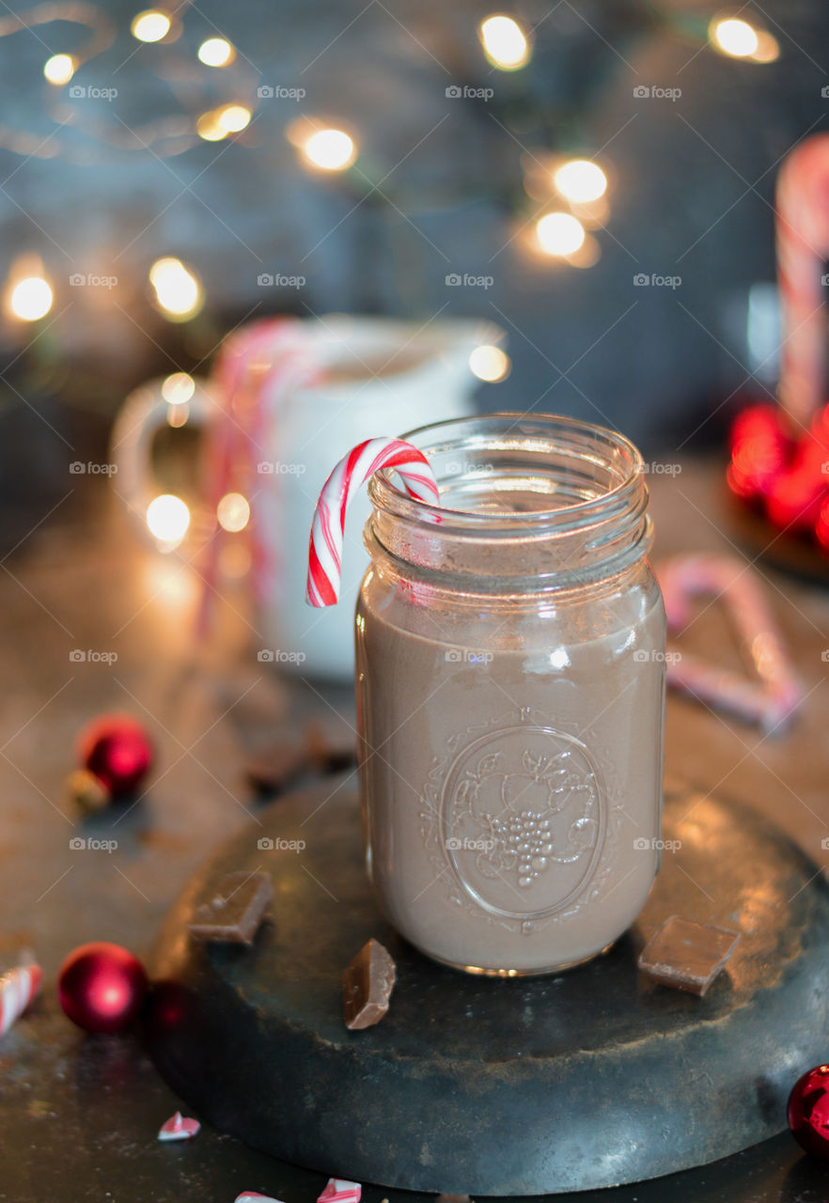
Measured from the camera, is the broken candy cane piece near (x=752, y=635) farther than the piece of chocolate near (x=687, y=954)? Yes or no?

yes

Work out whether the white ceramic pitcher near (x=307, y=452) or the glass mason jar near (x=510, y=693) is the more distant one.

the white ceramic pitcher

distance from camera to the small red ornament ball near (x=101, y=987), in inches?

about 20.2 inches

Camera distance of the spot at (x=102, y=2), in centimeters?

about 74.3 centimeters

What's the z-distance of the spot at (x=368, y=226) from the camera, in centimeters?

about 85.0 centimeters

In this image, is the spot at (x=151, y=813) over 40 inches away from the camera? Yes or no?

no

